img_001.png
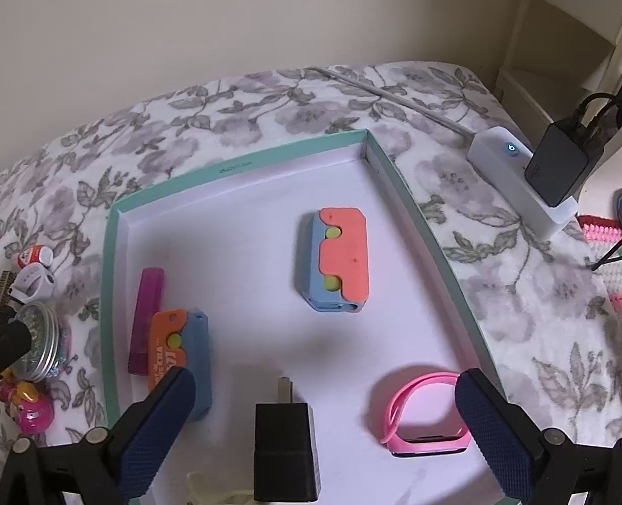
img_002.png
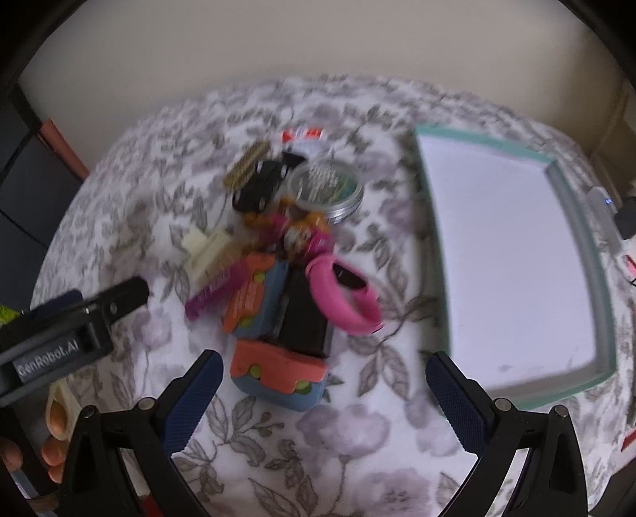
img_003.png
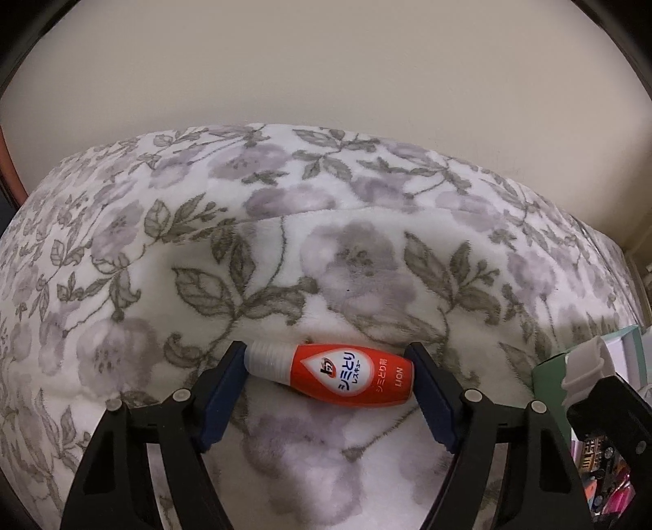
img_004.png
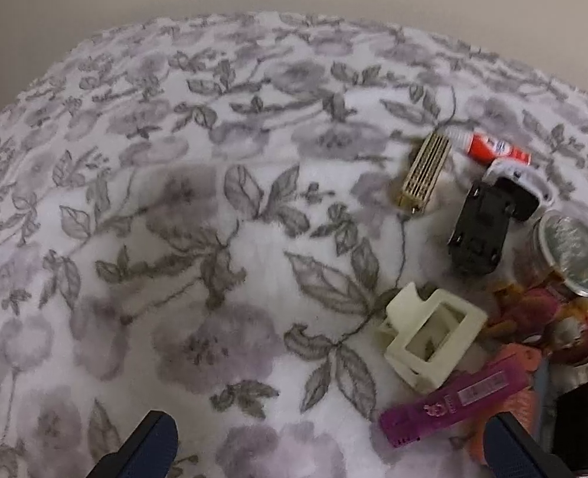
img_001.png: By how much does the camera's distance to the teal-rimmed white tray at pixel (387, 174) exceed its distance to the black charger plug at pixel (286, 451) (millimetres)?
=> 111 mm
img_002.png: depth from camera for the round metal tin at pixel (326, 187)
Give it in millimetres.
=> 206 mm
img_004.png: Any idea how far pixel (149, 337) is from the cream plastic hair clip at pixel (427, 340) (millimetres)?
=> 163 mm
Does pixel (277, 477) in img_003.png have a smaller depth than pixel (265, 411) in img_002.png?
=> Yes
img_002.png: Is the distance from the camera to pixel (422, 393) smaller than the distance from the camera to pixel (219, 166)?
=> Yes
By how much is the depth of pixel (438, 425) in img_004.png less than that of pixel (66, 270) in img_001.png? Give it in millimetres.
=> 84 mm
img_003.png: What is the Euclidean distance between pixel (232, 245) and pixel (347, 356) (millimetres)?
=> 100 mm
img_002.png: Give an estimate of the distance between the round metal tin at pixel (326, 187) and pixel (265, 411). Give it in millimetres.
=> 194 mm
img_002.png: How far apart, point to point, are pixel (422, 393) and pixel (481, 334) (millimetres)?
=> 67 mm
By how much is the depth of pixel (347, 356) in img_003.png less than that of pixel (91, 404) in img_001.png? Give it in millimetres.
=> 73 mm
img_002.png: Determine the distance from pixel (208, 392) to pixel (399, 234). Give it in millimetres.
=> 190 mm
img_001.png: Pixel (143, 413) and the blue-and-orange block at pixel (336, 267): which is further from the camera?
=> The blue-and-orange block at pixel (336, 267)
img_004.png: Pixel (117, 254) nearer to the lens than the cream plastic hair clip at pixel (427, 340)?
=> No
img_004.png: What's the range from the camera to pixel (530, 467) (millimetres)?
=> 63 mm
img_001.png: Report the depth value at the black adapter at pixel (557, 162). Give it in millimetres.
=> 175 mm
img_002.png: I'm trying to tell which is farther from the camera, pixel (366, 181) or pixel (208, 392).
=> Pixel (366, 181)
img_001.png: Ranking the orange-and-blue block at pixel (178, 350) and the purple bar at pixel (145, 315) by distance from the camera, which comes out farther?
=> The purple bar
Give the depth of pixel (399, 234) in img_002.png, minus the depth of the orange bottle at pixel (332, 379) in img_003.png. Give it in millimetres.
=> 114 mm
